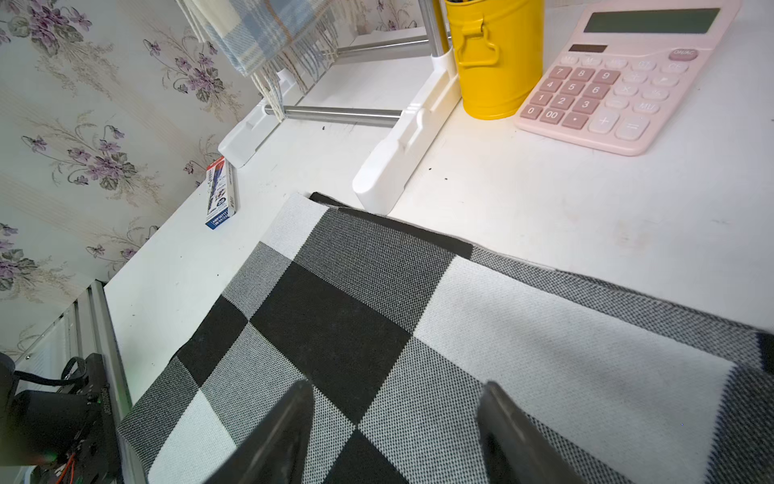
### the move, not forward, that aims the claw at the pink calculator seen at column 620, row 84? No need to be exact.
Go 207 mm to the right and 97 mm up.

### What's the horizontal offset of the scarf seen at column 377, row 327 from the tool tip in this view? No need to be exact.
12 mm to the left, more or less.

### how much distance between gripper fingers and the yellow pencil cup seen at column 498, row 63
No need to be exact.
About 294 mm straight-line.

### Along the approach direction, how far is the pink calculator seen at column 620, row 84 past the fingertips? No need to be exact.
Estimated 218 mm.

